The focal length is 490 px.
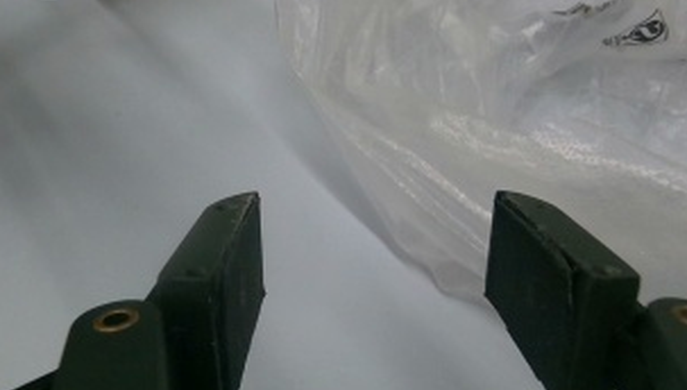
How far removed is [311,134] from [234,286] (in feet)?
0.480

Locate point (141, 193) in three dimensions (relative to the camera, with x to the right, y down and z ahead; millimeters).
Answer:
(-92, 0, 226)

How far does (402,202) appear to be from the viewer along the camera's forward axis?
0.626 ft

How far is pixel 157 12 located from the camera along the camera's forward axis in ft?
0.966

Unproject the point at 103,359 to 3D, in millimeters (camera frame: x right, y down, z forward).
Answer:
(-29, 20, 59)

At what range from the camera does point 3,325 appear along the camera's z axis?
206mm

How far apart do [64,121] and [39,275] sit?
0.090 metres

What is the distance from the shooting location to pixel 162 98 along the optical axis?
0.838ft

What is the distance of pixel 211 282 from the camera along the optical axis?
0.070 m

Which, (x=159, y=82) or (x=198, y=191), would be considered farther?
(x=159, y=82)

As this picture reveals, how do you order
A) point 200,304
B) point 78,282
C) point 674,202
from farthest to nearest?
point 78,282
point 674,202
point 200,304

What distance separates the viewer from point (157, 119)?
24.8cm

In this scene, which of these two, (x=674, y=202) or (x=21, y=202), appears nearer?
(x=674, y=202)

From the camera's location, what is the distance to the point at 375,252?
0.184 m

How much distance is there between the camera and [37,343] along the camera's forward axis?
0.198 meters

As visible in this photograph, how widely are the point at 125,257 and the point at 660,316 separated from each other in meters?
0.198

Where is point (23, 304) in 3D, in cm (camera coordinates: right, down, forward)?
(-13.7, 4.7, 20.9)

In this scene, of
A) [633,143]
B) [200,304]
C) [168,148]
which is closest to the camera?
[200,304]

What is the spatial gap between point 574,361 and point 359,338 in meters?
0.101

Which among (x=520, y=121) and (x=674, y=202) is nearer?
(x=674, y=202)

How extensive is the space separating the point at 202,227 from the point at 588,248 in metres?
0.065

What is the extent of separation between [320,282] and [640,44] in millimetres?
148

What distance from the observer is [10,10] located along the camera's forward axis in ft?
1.101
